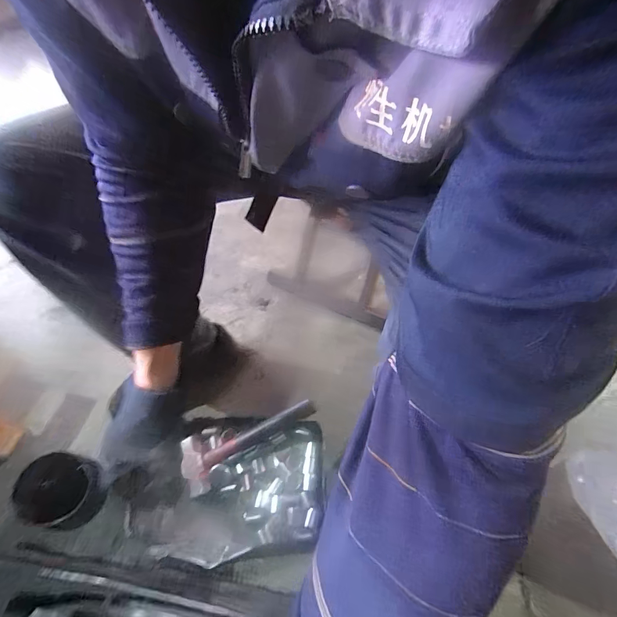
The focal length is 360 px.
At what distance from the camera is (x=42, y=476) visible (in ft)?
1.954

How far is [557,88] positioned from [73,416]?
0.851 m

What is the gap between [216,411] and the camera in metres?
0.671

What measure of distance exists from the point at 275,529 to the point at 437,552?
18.74 inches

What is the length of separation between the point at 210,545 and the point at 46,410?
1.418 ft

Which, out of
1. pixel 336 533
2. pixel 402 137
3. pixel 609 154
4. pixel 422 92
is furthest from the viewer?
pixel 336 533

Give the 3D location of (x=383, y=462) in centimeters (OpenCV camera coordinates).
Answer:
(3.7, 7.6, 17.8)

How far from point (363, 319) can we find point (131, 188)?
21.10 inches

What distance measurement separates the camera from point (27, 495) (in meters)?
0.577

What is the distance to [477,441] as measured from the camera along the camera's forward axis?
15.3 centimetres

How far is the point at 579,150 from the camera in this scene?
0.113 m

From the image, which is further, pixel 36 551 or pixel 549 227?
pixel 36 551

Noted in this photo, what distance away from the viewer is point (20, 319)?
2.531 feet

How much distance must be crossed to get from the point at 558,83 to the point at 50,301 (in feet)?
3.120

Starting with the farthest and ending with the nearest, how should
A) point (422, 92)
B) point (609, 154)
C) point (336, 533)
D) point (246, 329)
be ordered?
point (246, 329) → point (336, 533) → point (422, 92) → point (609, 154)

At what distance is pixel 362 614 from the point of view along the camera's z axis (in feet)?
0.549

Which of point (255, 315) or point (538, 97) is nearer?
point (538, 97)

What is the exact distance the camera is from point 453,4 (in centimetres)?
12.2

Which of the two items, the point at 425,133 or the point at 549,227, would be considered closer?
the point at 549,227

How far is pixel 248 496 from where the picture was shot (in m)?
0.586

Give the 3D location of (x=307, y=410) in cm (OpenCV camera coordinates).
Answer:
(-0.2, 17.0, 60.5)

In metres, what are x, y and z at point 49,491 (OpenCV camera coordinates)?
(-0.420, 0.298, 0.588)

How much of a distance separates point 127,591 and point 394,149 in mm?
579
